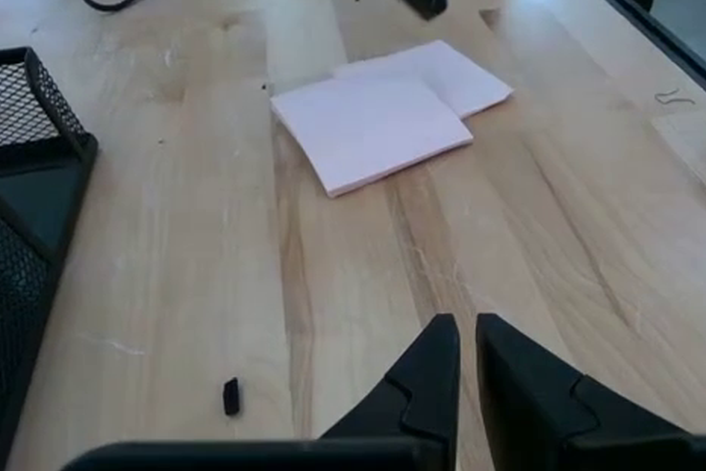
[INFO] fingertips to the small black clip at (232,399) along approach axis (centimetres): 3.6
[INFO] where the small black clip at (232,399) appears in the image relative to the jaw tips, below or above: below
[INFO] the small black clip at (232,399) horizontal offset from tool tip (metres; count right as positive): -0.070
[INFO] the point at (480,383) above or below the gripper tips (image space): below
